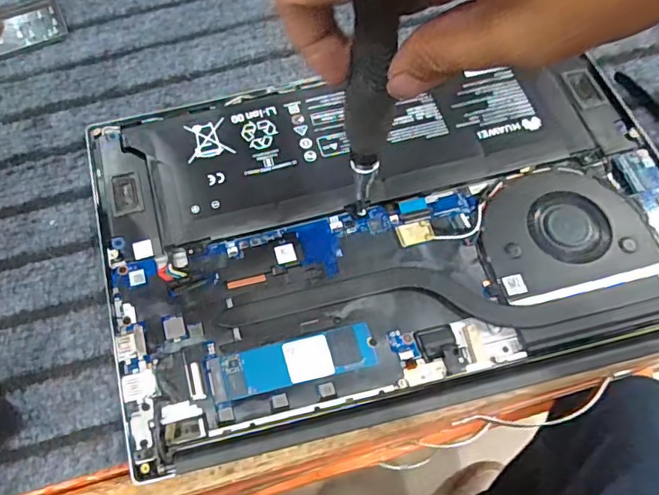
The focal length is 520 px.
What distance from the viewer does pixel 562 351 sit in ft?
0.93

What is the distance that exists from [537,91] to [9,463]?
1.198ft

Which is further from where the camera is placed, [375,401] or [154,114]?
[154,114]

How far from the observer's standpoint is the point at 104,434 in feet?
0.81

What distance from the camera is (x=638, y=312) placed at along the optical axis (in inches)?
11.59

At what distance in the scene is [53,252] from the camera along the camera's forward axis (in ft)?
0.93

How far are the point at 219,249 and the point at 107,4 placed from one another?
0.734 feet

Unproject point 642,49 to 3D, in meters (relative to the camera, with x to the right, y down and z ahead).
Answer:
(0.202, -0.130, 0.389)

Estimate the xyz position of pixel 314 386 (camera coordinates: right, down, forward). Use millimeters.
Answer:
(-8, 68, 257)

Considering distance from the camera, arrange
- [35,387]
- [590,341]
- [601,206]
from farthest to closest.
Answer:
[601,206], [590,341], [35,387]

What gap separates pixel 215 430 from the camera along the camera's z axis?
0.24 metres

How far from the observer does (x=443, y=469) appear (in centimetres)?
101.8

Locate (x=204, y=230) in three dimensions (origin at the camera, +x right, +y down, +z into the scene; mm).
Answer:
(-70, -10, 285)

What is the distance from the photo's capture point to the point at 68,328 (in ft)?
0.88

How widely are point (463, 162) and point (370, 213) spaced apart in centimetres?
6.5

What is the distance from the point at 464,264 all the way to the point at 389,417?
92 mm

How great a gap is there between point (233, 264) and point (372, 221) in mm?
82

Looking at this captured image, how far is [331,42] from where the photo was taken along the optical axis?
0.19 m

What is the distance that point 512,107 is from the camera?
1.111 ft

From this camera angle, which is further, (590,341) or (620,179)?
(620,179)

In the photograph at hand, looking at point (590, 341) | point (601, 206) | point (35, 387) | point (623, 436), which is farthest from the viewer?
point (623, 436)

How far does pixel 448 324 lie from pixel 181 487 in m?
0.16

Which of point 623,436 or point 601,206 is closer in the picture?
point 601,206
